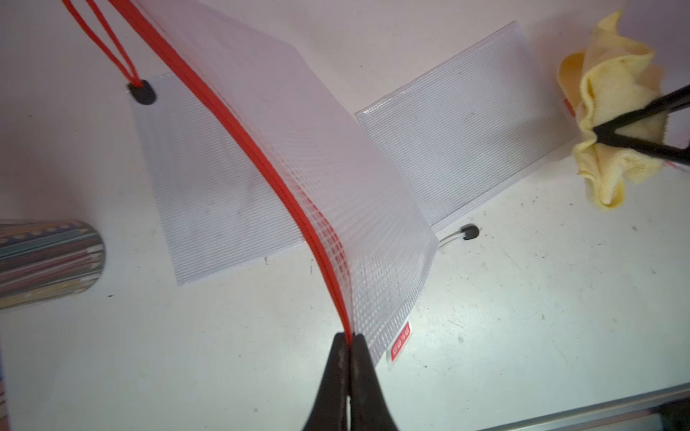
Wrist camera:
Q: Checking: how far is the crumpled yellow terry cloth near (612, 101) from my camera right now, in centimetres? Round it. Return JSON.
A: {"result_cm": 21}
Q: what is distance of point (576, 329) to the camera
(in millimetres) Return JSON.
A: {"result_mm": 294}
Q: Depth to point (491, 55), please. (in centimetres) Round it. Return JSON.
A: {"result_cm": 31}
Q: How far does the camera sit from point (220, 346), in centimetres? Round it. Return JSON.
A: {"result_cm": 29}
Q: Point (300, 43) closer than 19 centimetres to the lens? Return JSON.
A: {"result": false}
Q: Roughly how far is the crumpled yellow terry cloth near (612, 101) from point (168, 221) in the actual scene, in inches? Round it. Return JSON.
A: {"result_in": 18}
